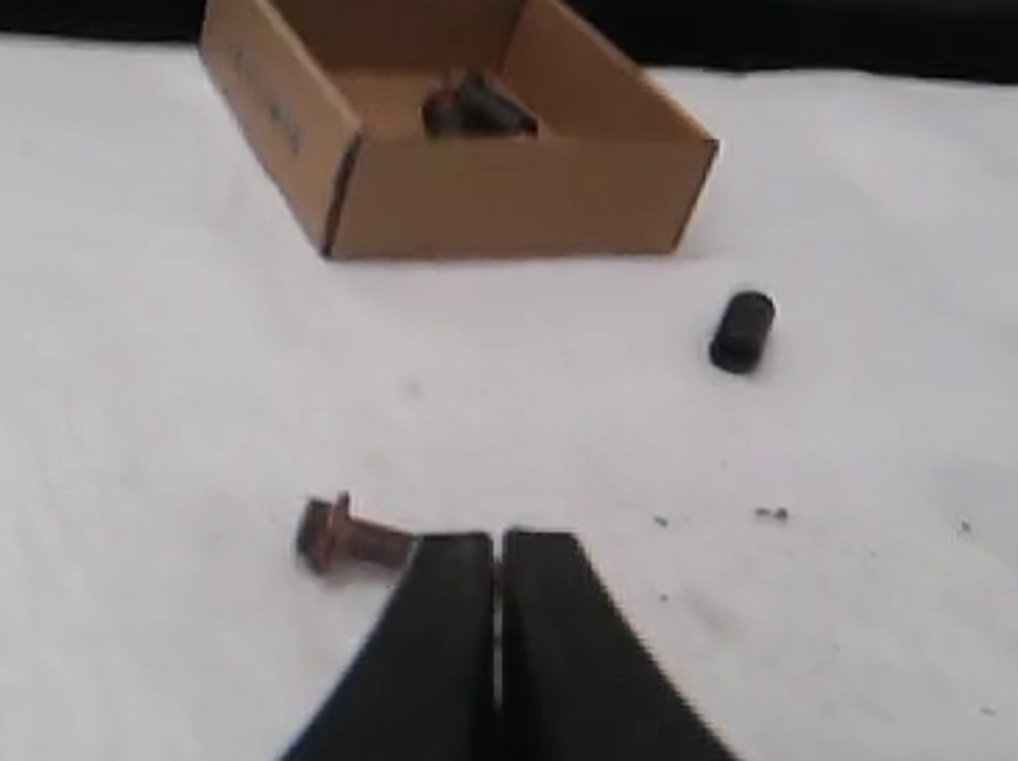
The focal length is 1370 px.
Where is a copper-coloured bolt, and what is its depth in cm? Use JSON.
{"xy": [333, 539], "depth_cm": 33.9}
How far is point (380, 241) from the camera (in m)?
0.47
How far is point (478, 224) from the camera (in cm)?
48.4
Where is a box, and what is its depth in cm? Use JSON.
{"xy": [397, 193], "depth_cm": 46.1}
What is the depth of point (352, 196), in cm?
45.4
